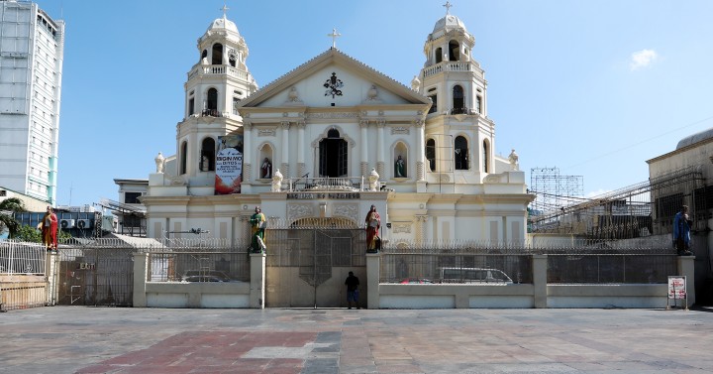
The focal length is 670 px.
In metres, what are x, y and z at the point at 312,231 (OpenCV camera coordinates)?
(-1.83, 1.85, 27.88)

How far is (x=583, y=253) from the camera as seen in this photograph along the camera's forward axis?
91.0ft

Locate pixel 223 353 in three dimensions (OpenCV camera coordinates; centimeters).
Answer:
(-274, 342, 1381)

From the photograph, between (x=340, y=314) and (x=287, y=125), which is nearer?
(x=340, y=314)

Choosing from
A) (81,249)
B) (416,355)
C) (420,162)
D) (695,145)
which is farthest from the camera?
(420,162)

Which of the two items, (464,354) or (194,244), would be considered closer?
(464,354)

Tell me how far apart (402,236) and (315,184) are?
23.5 feet

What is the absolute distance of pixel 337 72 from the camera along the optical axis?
48.1 m

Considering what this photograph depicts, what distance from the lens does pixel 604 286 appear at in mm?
27422

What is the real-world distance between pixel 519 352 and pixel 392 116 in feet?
113

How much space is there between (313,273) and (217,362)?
15.2 m

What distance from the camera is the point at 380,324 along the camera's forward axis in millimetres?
20016

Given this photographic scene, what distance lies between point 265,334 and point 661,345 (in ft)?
30.7

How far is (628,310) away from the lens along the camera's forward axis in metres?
26.5

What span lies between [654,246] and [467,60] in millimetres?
26020

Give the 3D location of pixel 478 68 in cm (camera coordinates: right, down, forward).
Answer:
(939, -905, 5159)

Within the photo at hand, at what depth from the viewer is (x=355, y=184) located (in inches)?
1759

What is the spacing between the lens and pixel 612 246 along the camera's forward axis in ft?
99.1

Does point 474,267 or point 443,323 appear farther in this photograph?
point 474,267

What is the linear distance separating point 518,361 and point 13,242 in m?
21.2

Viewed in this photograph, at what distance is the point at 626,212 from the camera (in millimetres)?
49938

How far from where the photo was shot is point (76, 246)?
28.9 m

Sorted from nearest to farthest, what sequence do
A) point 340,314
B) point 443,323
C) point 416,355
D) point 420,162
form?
point 416,355 < point 443,323 < point 340,314 < point 420,162
